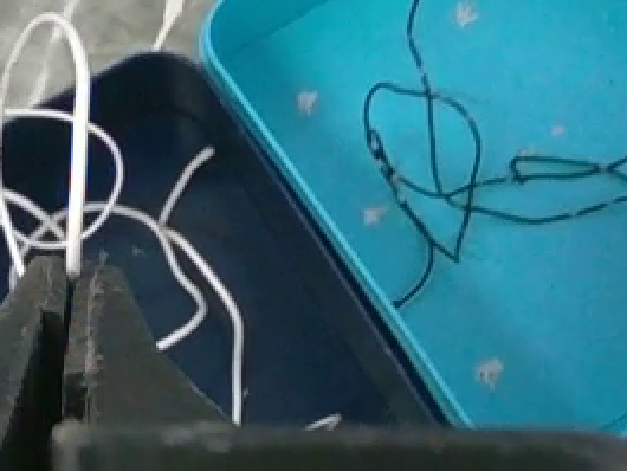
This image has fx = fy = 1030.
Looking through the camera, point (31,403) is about 9.2 centimetres away.
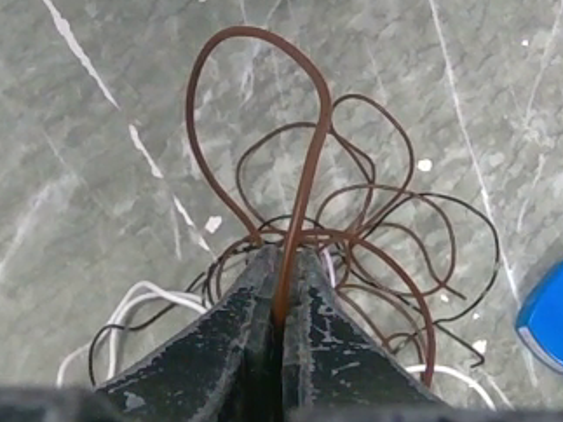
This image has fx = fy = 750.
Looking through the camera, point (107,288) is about 35.1 centimetres away.
